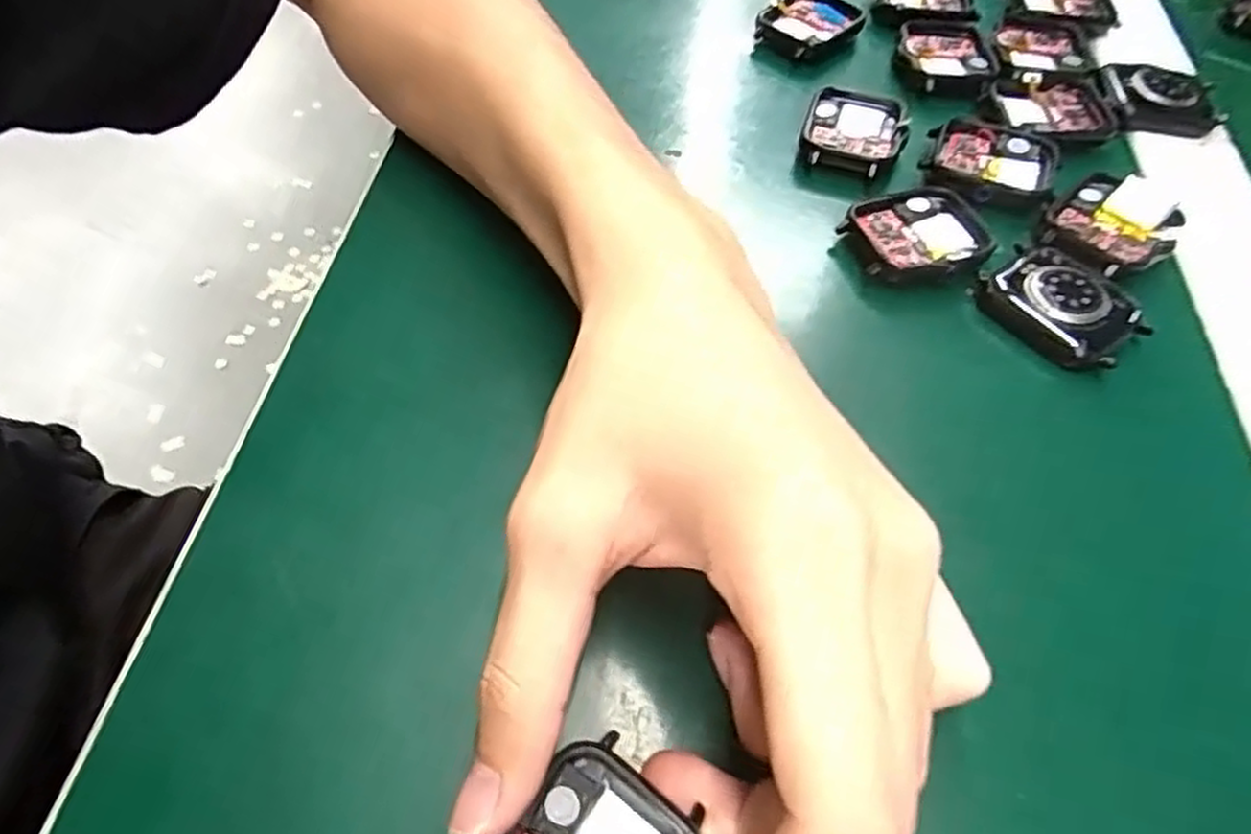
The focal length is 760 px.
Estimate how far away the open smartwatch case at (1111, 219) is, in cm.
26.7
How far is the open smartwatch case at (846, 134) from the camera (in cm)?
30.2
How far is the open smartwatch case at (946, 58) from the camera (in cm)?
33.1
